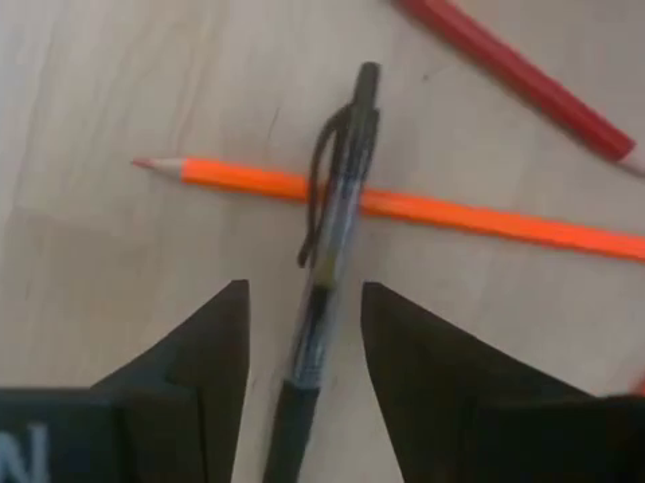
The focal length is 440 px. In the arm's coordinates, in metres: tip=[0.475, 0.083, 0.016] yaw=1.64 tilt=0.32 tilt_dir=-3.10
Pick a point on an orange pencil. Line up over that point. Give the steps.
Orange pencil: at (477, 213)
Where the gripper would land: (297, 299)
Gap right in the picture ≈ 0.051 m
Gap up in the picture ≈ 0.025 m
Picture right, in the arm's axes = (cos(yaw), sin(yaw)) = (cos(1.64), sin(1.64)) = (-0.069, 0.998)
Picture up, in the arm's axes = (-sin(yaw), cos(yaw)) = (-0.998, -0.069)
Move = gap right * picture right + gap up * picture up = 0.051 * (-0.069, 0.998) + 0.025 * (-0.998, -0.069) = (-0.028, 0.049) m
New position = tip + move = (0.475, 0.083) + (-0.028, 0.049) = (0.447, 0.132) m
Length of the move = sqrt((-0.028)^2 + 0.049^2) = 0.056 m
Lined up already (within 0.02 m)? 0.056 >= 0.02, so no
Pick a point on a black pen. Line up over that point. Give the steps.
Black pen: at (332, 213)
Where the gripper would land: (297, 299)
Gap right in the picture ≈ 0.009 m
Gap up in the picture ≈ 0.024 m
Picture right, in the arm's axes = (cos(yaw), sin(yaw)) = (cos(1.64), sin(1.64)) = (-0.069, 0.998)
Picture up, in the arm's axes = (-sin(yaw), cos(yaw)) = (-0.998, -0.069)
Move = gap right * picture right + gap up * picture up = 0.009 * (-0.069, 0.998) + 0.024 * (-0.998, -0.069) = (-0.025, 0.007) m
New position = tip + move = (0.475, 0.083) + (-0.025, 0.007) = (0.450, 0.090) m
Length of the move = sqrt((-0.025)^2 + 0.007^2) = 0.026 m
Lined up already (within 0.02 m)? 0.026 >= 0.02, so no
